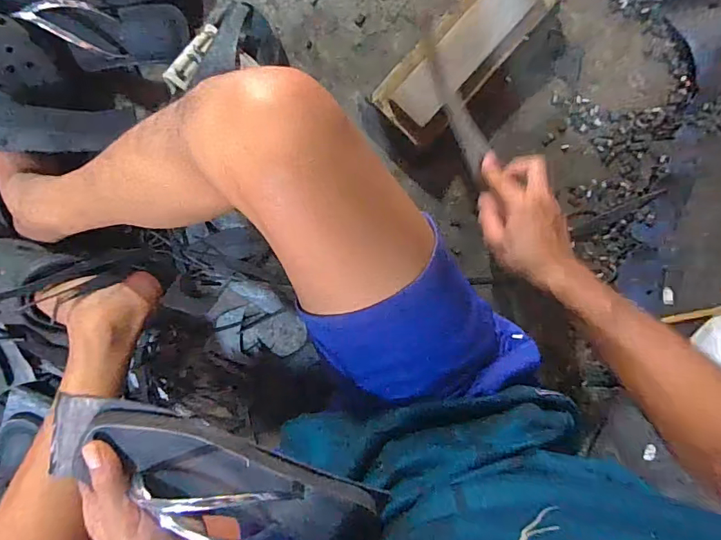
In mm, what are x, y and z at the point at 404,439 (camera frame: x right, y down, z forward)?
(39, 150, 417)

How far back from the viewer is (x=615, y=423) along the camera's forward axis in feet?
2.063

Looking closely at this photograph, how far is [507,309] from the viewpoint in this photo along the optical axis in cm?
64.9

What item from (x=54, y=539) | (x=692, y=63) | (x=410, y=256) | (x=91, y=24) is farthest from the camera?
(x=692, y=63)

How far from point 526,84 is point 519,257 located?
0.242 m

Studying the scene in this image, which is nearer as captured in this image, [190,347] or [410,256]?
[410,256]

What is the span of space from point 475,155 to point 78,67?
46.5cm

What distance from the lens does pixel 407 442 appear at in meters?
0.416

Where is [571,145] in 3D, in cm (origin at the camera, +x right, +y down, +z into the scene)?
(26.2, -15.5, 59.4)

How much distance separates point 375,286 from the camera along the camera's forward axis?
34.9 centimetres

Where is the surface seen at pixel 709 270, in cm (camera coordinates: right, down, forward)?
(42.8, 0.1, 60.0)

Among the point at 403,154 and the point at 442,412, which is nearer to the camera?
the point at 442,412

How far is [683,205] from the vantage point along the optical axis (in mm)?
598

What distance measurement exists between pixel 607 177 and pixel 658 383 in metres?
0.299

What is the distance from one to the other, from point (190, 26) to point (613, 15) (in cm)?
51.5

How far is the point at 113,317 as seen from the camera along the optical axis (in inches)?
19.51

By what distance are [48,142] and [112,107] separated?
0.089 metres

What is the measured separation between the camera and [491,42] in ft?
1.718

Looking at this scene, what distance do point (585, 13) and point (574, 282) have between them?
35.2 cm

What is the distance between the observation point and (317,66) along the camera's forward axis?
0.572 meters

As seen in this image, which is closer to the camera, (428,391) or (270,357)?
(428,391)

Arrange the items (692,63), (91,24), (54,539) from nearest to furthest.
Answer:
(54,539) < (91,24) < (692,63)

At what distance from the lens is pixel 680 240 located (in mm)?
599
